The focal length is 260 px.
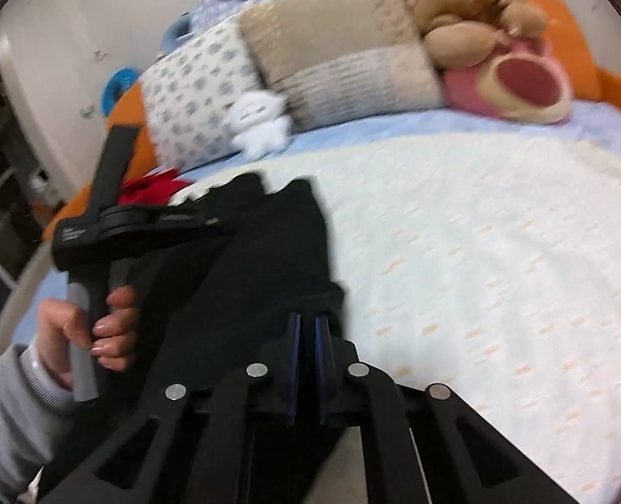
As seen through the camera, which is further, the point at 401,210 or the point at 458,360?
the point at 401,210

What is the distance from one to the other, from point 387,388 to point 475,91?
0.554 m

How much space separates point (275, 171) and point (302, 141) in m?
0.131

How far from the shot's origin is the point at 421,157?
322 mm

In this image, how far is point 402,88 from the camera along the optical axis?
17.11 inches

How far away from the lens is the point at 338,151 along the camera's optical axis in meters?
0.414

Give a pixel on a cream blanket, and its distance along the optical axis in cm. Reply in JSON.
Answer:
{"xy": [479, 246], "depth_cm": 19.1}

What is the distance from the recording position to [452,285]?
179 mm

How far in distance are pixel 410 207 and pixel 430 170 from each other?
8.0 centimetres

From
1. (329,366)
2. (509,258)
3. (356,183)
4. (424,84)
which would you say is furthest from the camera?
(424,84)

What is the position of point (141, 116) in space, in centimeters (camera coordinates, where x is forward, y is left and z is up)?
(70.8, 61.0, 49.2)

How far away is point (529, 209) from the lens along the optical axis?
0.626 ft

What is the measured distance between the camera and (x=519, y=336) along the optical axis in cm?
12.9

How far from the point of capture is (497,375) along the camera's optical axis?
0.398ft

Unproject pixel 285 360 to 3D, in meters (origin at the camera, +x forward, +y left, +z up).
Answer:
(0.084, 0.008, -0.037)

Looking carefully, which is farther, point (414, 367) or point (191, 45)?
point (191, 45)

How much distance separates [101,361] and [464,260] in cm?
30.2

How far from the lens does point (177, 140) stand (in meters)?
0.587
